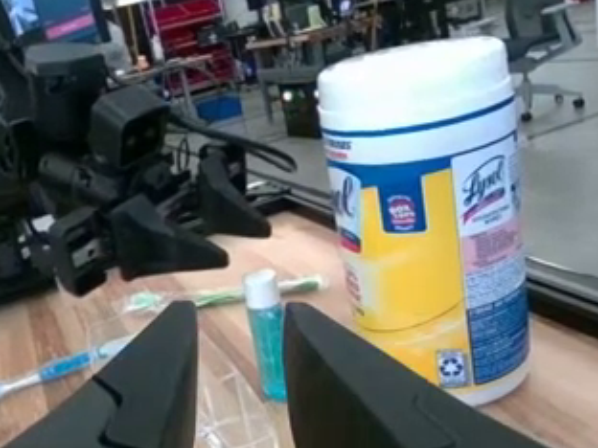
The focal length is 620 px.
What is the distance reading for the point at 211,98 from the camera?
606.5 cm

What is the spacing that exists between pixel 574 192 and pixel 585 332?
3.12m

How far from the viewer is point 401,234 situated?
0.37 m

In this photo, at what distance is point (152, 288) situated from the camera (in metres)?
0.66

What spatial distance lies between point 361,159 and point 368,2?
5443mm

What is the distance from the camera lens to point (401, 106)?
34.5cm

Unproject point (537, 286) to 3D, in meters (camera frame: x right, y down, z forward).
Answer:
(0.177, 0.047, 0.514)

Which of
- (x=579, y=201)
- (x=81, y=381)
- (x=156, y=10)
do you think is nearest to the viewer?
(x=81, y=381)

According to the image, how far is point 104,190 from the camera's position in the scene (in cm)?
43.2

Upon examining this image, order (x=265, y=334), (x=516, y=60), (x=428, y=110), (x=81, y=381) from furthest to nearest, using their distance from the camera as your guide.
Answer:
(x=516, y=60) → (x=81, y=381) → (x=265, y=334) → (x=428, y=110)

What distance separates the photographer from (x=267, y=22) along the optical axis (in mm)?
5838

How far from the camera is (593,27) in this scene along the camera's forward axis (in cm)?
679.0

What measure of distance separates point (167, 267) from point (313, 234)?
342mm

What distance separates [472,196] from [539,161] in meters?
3.78

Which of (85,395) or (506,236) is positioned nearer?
(85,395)

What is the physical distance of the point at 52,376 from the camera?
509 mm

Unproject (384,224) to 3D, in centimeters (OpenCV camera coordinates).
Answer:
(4.7, 0.0, 37.1)

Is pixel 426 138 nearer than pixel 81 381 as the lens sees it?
Yes

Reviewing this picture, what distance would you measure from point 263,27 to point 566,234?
3.78 metres

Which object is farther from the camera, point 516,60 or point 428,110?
point 516,60

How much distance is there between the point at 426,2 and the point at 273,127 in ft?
5.50

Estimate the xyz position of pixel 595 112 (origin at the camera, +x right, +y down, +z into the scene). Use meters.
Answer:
(1.990, -0.773, 4.708)

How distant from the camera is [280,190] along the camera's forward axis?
86.1cm
